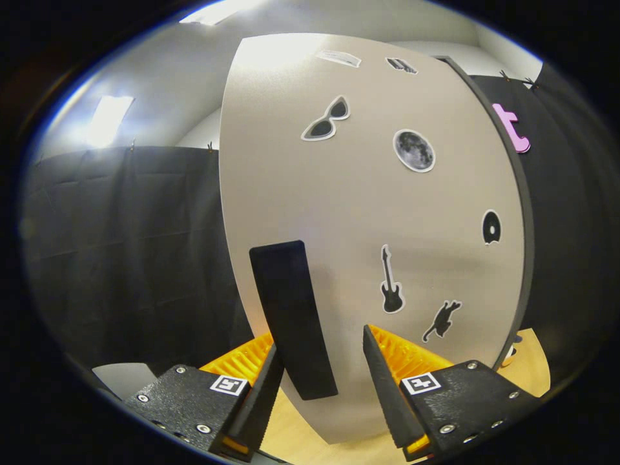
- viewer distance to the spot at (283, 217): 5.3 inches
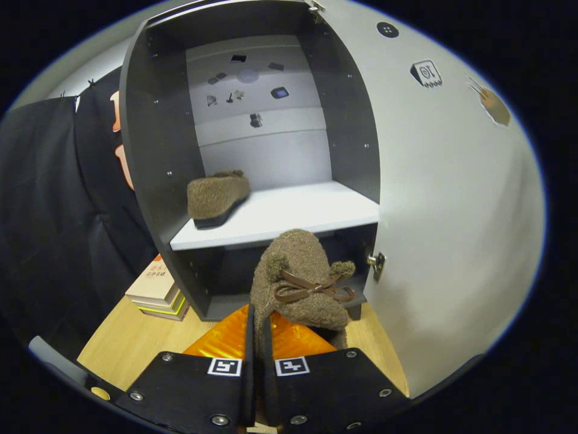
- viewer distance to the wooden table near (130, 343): 11.3 inches
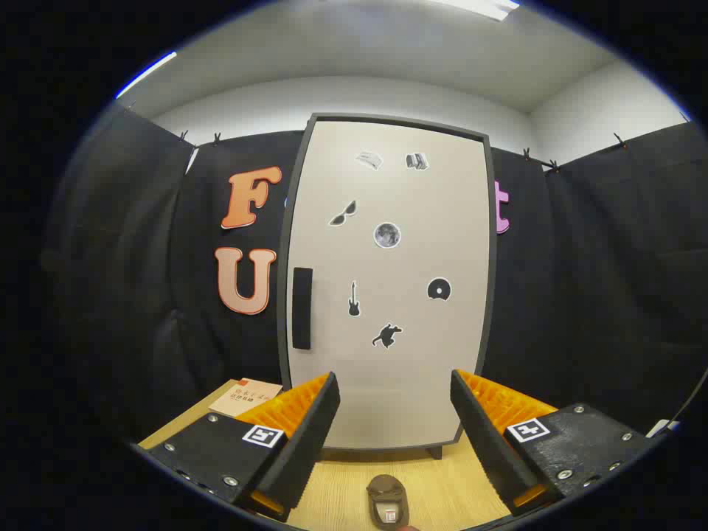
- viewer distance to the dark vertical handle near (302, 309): 13.9 inches
